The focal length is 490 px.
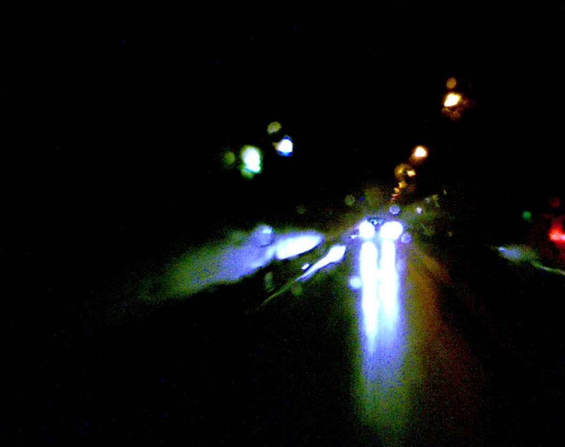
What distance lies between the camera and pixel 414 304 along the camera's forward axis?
29.7ft

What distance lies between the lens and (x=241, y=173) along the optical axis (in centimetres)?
1314

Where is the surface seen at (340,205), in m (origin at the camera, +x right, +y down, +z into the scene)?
(4.67, -1.49, 40.79)

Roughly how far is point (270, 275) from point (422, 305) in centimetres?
577

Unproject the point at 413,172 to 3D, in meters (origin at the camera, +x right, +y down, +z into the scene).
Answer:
(9.30, -3.64, 34.44)

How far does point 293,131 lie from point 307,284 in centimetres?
613

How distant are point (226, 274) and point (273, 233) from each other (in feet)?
17.6

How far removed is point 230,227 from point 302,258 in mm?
7342

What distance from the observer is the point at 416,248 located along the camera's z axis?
25.7 metres

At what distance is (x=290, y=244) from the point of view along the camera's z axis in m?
18.7

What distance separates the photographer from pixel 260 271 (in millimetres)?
14262

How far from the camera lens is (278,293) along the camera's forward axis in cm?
1080

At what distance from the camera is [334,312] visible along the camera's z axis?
29.4 feet

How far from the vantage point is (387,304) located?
923cm

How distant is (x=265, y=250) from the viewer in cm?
1549

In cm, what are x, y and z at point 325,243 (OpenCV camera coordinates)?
(253, 118, 2935)
